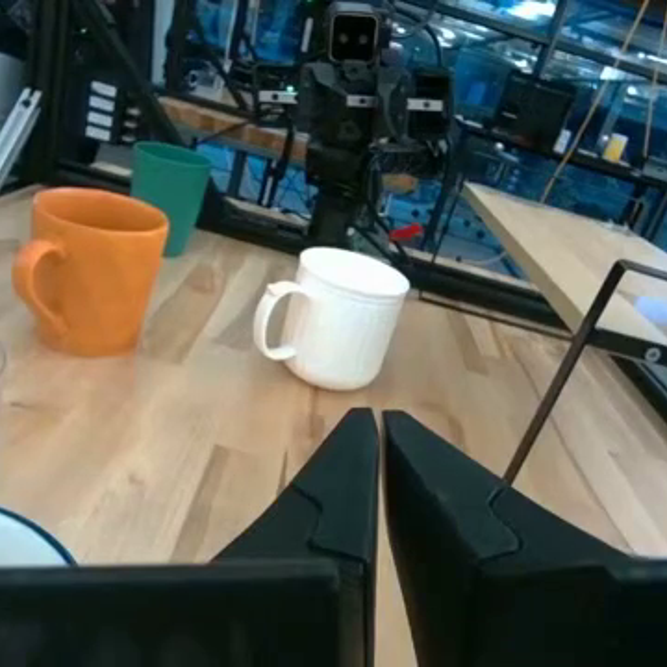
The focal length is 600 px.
### If you stood opposite the camera facing the lens, which side is the dark green cup on, right or left?
right

### In a swap of the white mug at (347, 288) and the dark green cup, is the white mug at (347, 288)'s trip across the image toward the left or right?
left

### Turn this picture upside down. Is the orange mug at (88, 262) then on the left or right of the white mug at (347, 288)?
right

### Which way should the orange mug at (88, 262) slide to reach the farther side edge of the photo, right or left?
right

### Pulled directly away from the camera, would the dark green cup lead the way ahead of the orange mug at (88, 262)?
yes

